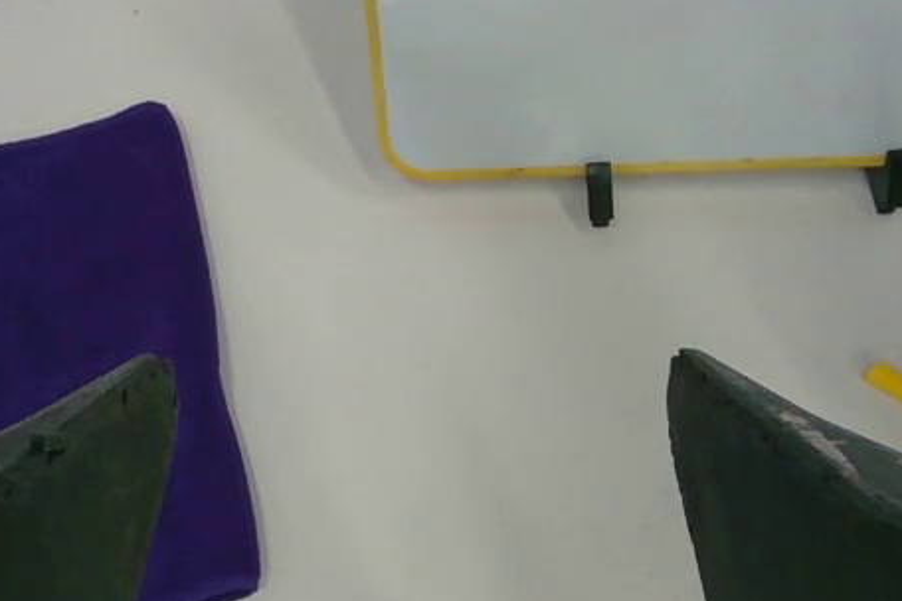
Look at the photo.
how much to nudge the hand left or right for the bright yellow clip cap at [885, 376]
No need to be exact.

About 22 cm to the right.

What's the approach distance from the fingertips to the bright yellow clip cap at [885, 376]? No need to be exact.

Roughly 14 cm ahead of the tips.

